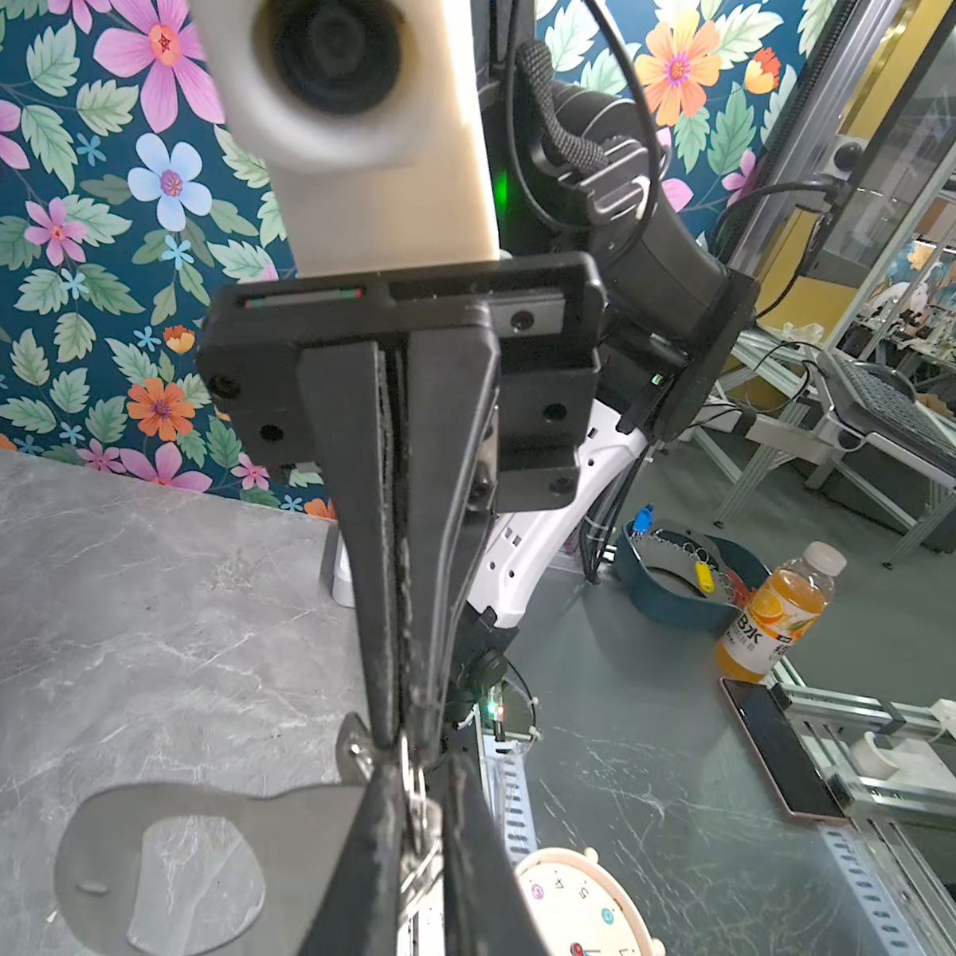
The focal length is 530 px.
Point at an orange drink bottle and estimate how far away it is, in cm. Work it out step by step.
Location: (795, 595)
Edge pixels: (724, 673), (837, 550)
Size in the image = sqrt((837 - 724)**2 + (673 - 550)**2) = 167 px
Physical size ~ 20.2 cm
Distance = focal length * physical size / size in the image = 530 * 20.2 / 167 = 64.1 cm
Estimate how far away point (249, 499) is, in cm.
81.0
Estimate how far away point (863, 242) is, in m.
0.573
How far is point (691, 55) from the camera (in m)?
0.541
